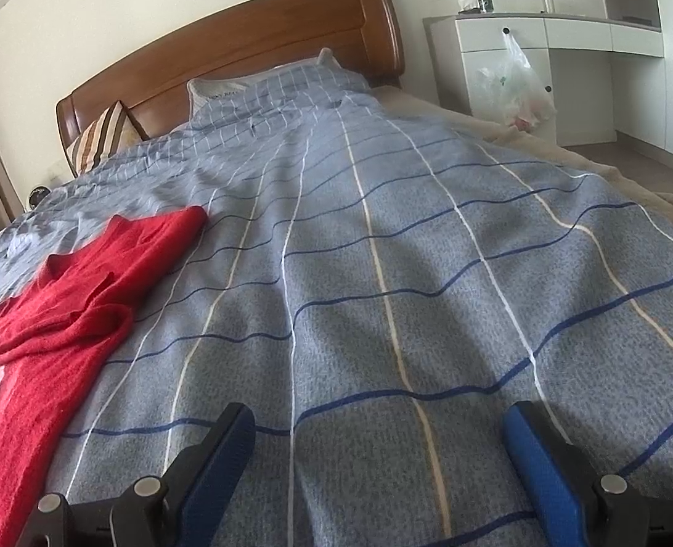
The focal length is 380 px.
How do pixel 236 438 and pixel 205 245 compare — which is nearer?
pixel 236 438

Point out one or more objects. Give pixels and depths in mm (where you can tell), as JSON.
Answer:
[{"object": "fuzzy red knitted sweater", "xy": [3, 370]}, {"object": "blue-grey checked bed cover", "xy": [434, 284], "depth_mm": 157}]

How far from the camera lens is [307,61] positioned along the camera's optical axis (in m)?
1.448

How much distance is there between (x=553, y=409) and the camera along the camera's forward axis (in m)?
0.084

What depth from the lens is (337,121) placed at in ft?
1.853

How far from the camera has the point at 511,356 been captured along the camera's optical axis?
10.7cm

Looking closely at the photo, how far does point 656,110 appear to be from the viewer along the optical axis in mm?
1360

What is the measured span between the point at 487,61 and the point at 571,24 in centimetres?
47.7

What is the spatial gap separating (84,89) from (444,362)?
2244 millimetres

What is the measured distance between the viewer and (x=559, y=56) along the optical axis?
5.234 ft

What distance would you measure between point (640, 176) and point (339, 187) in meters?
1.925

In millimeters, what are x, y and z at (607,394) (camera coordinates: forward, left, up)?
(78, -72, -31)

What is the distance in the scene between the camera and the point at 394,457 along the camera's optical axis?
0.297 ft

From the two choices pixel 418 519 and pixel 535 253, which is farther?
pixel 535 253

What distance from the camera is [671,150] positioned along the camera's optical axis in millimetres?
1353

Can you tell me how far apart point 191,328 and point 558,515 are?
0.566 feet

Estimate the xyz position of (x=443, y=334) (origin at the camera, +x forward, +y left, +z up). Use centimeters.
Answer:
(12.9, -3.8, -2.1)

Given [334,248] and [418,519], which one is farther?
[334,248]
